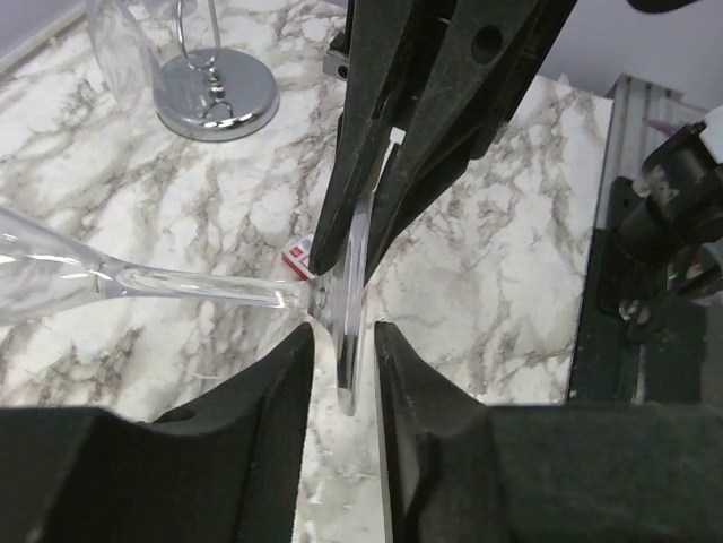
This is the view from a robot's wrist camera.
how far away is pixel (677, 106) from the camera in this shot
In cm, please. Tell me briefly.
Pixel (677, 106) sits about 63.1cm away.
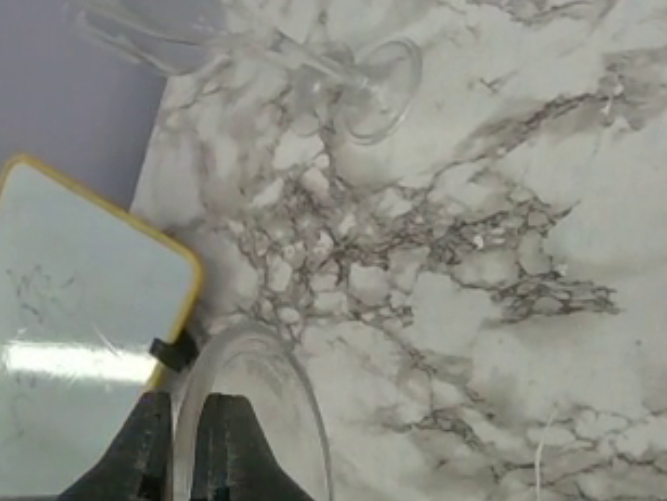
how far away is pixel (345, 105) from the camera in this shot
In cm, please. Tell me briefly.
Pixel (345, 105) sits about 57.2cm away.
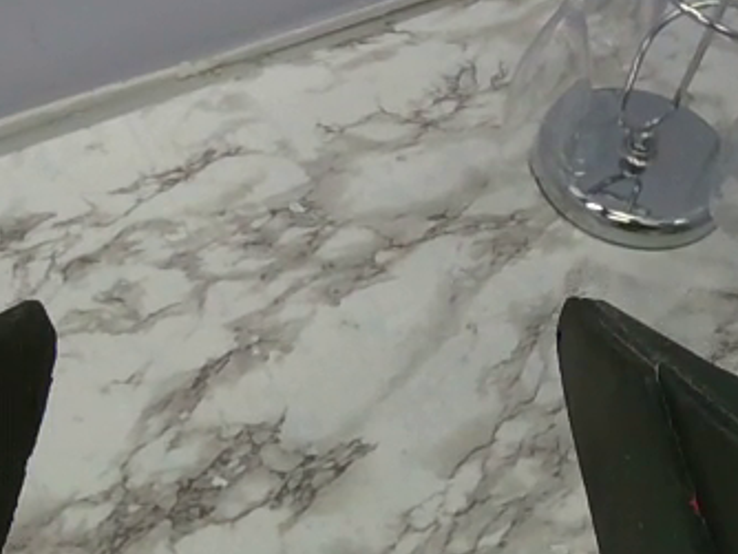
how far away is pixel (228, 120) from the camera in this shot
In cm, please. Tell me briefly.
Pixel (228, 120) sits about 66.0cm away.
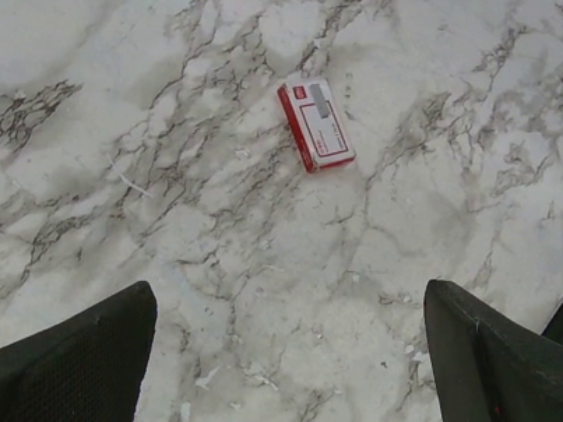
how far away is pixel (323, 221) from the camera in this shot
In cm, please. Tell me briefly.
Pixel (323, 221) sits about 40.9cm away.
